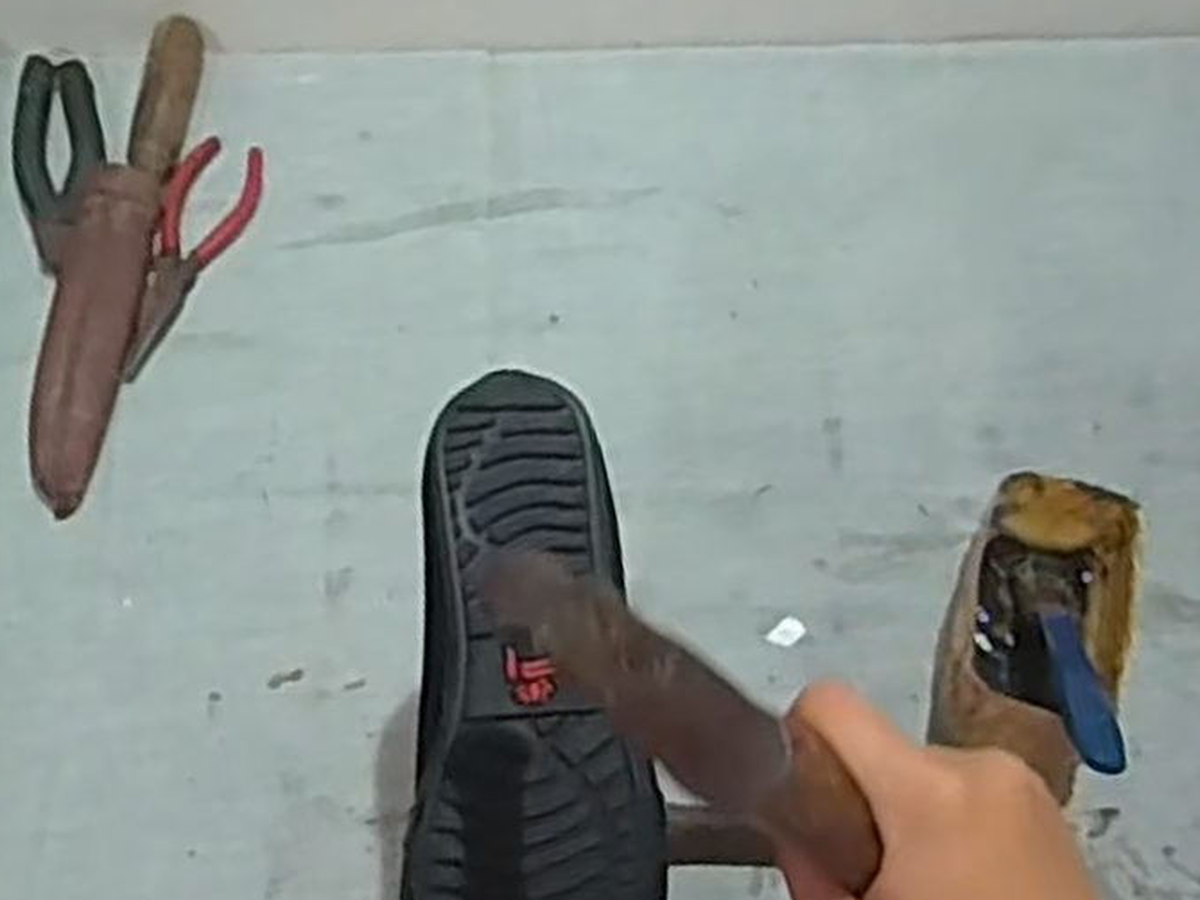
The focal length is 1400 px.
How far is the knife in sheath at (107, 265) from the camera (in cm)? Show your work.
Edges: (180, 13), (49, 514)
Actual span ≈ 27.6 cm
Span in the image = √((180 − 49)² + (514 − 13)²) = 518 px
Distance from the camera = focal length × actual span / span in the image = 1400 × 27.6 / 518 = 74.6 cm
